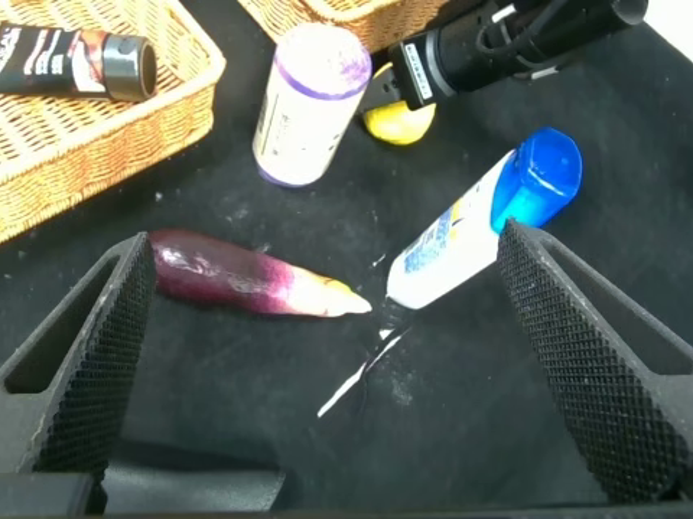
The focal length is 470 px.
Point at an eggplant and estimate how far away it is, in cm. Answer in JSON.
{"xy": [247, 277], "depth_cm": 30.9}
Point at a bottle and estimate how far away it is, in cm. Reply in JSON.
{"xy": [469, 224], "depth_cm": 27.2}
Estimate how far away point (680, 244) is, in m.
0.471
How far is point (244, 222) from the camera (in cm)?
36.6
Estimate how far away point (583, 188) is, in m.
0.474
